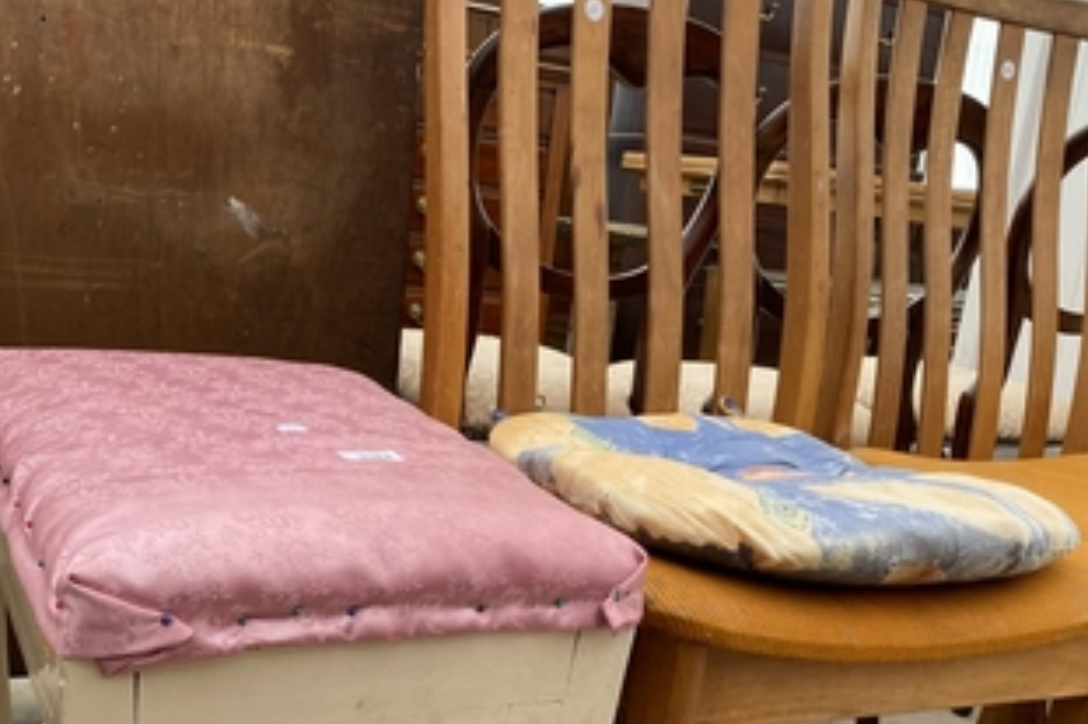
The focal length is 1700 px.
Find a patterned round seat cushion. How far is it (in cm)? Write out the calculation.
Location: (785, 498)
Opposite edges: (491, 442), (1072, 547)
Size in the image = sqrt((1072 - 491)**2 + (547 - 442)**2) = 590 px
Real size ~ 39.8 cm
Distance = focal length * real size / size in the image = 1700 * 39.8 / 590 = 114.7 cm
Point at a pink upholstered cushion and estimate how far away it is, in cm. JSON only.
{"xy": [260, 512], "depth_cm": 92.9}
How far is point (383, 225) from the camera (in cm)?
160.6
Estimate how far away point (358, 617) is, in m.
0.94
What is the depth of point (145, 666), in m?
0.90
